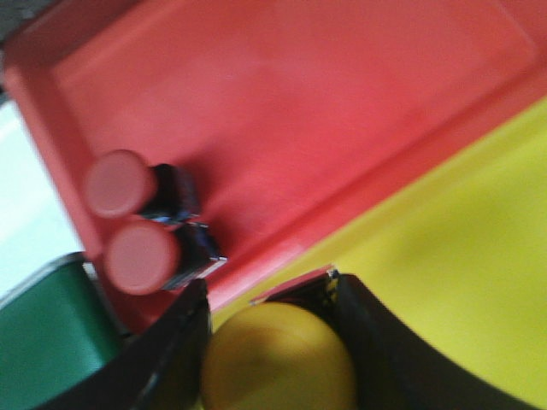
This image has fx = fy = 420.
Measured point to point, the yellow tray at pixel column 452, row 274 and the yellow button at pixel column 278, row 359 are 197 mm apart.
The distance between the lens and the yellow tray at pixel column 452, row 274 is 256 mm.
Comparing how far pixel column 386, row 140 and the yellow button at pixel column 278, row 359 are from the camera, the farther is pixel column 386, row 140.
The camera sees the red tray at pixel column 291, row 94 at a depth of 294 mm.
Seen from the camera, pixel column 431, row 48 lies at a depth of 278 mm.
